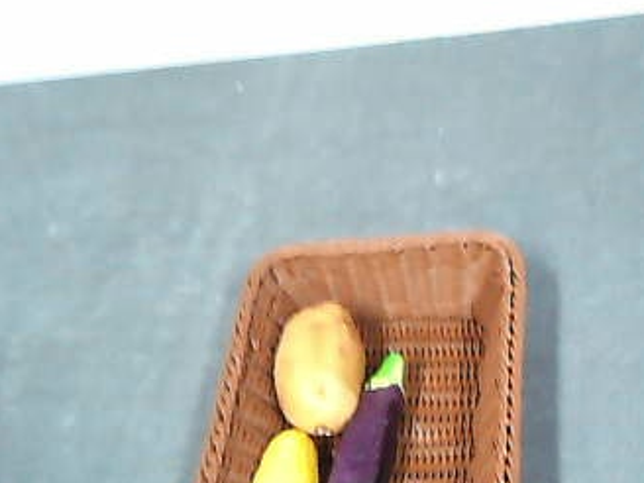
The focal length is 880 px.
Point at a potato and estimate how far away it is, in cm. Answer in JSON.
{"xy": [321, 360], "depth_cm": 55.1}
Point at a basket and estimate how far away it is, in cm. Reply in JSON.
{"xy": [438, 299], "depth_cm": 62.1}
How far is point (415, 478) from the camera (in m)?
0.562
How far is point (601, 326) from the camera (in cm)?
61.5
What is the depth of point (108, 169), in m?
0.801
